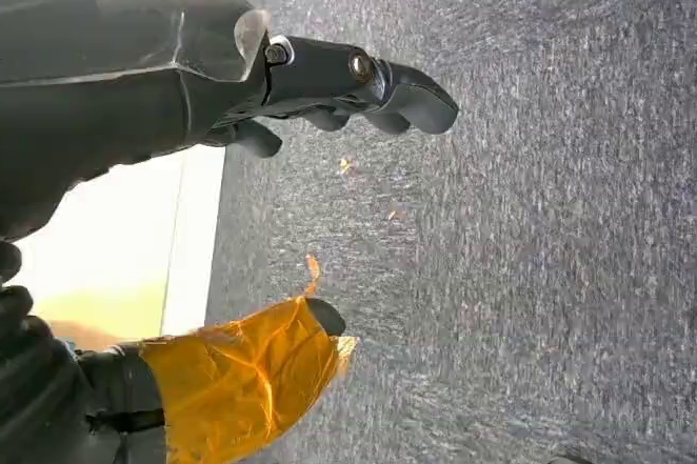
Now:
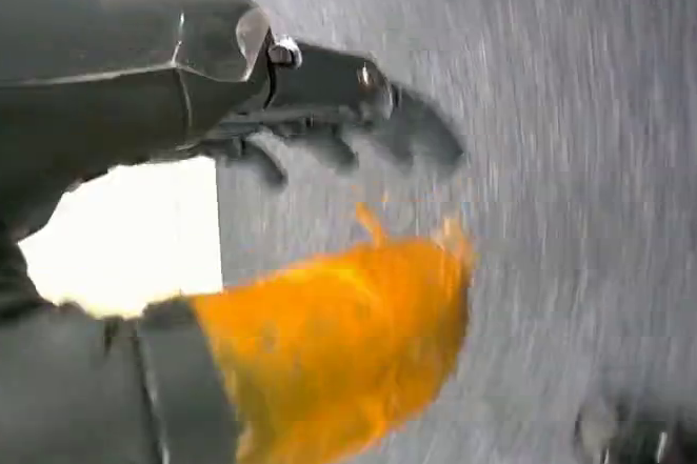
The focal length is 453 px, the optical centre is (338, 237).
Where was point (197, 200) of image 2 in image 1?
[201, 175]
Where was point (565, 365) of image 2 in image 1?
[542, 413]
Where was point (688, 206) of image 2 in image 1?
[694, 280]
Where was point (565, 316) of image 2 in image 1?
[551, 364]
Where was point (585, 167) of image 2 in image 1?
[598, 221]
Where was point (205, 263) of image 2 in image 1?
[199, 240]
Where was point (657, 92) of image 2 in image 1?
[684, 159]
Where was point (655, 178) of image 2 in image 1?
[666, 245]
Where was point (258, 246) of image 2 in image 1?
[254, 233]
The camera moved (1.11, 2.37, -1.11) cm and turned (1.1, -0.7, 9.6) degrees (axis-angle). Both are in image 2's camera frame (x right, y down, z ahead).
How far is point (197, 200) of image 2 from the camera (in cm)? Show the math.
Same point in image 1: (201, 175)
Lens distortion: small
Without the rotation = (201, 175) rotated by (-1.1, 0.7, -9.6) degrees = (200, 207)
Shift in y = 207 − 200 = 7 px, too small to triangulate
Depth by eye ≈ 144.7 cm
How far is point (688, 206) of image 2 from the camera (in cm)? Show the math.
Same point in image 1: (694, 280)
Lens distortion: small
Without the rotation = (694, 280) rotated by (-1.1, 0.7, -9.6) degrees = (706, 228)
Shift in y = 228 − 206 = 22 px
Pixels from centre = 228 − 237 = -9 px
Depth = (focal length × move down − pixels from centre × move ahead) / shift = (453 × 2.37 − (-9) × (-1.11)) / 22 = (1073.61 − 9.99) / 22 = 1063.62 / 22 = 48.3 cm
